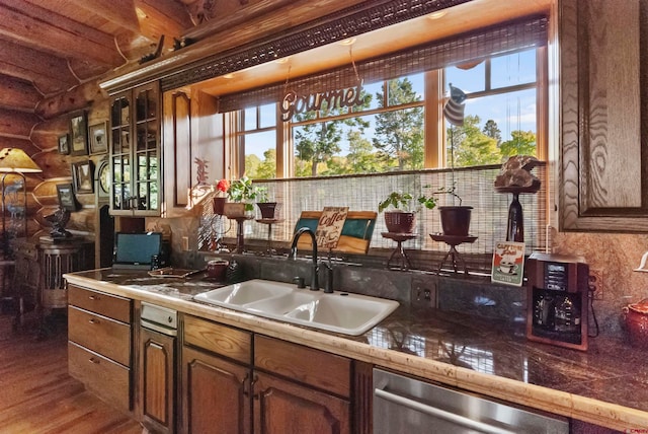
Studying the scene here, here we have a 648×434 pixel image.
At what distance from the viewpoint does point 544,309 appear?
1.17 meters

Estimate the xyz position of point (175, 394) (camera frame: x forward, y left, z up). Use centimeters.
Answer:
(183, 77, -93)

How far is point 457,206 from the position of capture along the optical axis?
1.65m

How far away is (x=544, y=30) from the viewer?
58.4 inches

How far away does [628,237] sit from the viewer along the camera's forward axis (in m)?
1.31

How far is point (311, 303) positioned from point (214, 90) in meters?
1.75

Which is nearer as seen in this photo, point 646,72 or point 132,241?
point 646,72

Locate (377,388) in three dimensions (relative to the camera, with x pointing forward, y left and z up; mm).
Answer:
(1159, -175, -565)

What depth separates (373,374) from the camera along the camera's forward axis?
118 centimetres

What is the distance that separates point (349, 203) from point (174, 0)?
2096 millimetres

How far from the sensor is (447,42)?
1.73 meters

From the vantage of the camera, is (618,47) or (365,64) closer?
(618,47)

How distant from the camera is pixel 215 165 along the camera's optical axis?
109 inches

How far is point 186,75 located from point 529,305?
2.39m

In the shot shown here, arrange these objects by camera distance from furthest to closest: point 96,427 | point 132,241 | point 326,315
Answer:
point 132,241, point 96,427, point 326,315

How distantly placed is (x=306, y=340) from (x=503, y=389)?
2.19 ft

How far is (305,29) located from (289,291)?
1.39 metres

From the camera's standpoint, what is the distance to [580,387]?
898 millimetres

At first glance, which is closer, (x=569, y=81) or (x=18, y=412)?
(x=569, y=81)

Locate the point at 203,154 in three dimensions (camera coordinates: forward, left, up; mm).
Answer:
(2688, 923, 475)

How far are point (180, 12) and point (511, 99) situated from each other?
2.47m

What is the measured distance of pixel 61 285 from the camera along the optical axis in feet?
11.7

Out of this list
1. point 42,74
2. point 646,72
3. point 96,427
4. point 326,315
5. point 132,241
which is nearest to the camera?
point 646,72
